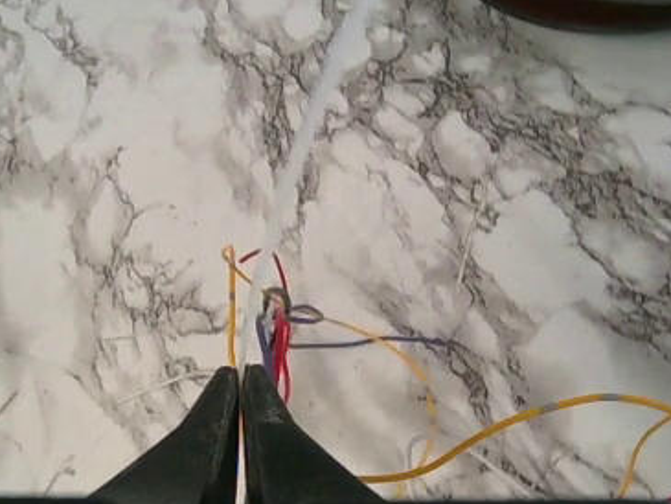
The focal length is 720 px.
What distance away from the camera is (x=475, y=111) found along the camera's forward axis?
0.36 meters

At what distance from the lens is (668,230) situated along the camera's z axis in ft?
0.99

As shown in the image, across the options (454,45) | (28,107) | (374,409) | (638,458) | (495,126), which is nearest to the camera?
(638,458)

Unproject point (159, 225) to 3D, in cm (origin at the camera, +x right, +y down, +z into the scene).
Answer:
(-9.6, -1.5, 38.6)

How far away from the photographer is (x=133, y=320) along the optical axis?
0.36 metres

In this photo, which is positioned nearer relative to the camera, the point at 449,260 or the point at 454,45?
the point at 449,260

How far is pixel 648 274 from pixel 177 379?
8.17 inches

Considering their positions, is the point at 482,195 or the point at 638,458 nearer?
the point at 638,458

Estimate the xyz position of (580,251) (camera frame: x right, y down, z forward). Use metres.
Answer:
(0.099, 0.000, 0.308)

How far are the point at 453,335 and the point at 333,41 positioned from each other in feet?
0.61

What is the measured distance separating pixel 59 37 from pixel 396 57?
25.1cm

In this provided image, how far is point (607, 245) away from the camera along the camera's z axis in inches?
12.04

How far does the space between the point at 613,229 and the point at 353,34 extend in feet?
0.58

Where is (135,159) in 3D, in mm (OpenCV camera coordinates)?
(-117, -54, 414)

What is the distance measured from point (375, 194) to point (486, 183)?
51 millimetres

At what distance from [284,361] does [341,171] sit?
3.97 inches

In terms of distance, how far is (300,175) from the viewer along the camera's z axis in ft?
1.22

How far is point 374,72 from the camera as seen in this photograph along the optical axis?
387 mm

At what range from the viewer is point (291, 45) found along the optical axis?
41.6 cm

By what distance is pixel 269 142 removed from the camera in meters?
0.39

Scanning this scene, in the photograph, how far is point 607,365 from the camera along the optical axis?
284 mm

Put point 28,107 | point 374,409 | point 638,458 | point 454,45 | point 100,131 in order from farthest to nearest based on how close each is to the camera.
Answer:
point 28,107, point 100,131, point 454,45, point 374,409, point 638,458

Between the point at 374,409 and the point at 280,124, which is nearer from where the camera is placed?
the point at 374,409
